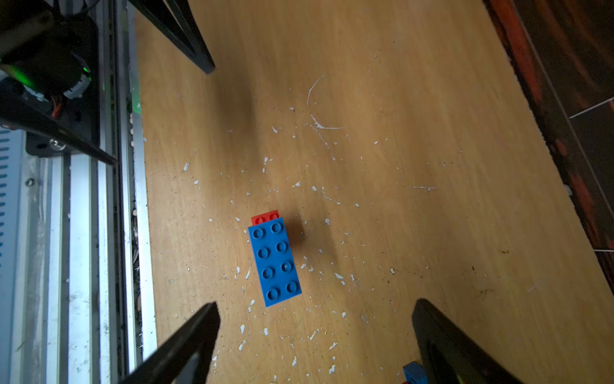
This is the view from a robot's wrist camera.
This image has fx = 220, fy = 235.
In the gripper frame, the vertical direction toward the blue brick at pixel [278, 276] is down.
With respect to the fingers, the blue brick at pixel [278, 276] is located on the left.
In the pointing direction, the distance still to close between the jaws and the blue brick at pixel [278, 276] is 0.069 m.
